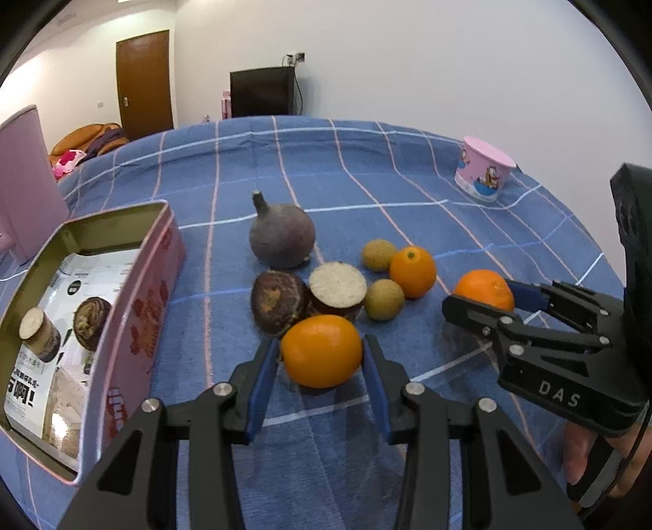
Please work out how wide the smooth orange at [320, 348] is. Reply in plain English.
The real width of the smooth orange at [320, 348] is roughly 3.6 centimeters.
